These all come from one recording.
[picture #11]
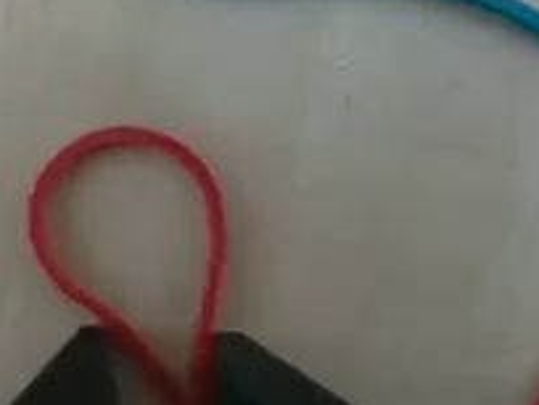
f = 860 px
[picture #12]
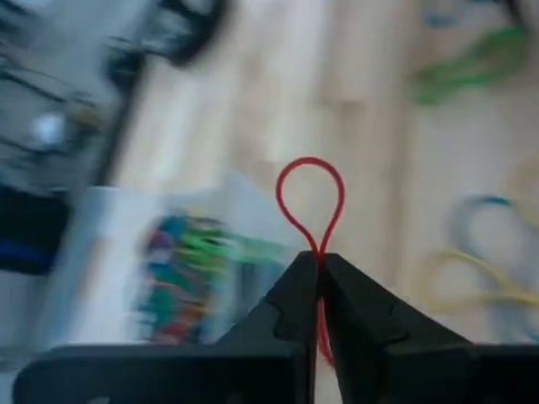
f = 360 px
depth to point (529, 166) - 19.0 cm.
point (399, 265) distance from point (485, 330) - 5.7 cm.
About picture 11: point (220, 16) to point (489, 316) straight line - 4.7 cm.
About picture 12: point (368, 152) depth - 25.9 cm.
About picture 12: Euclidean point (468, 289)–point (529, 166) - 7.5 cm.
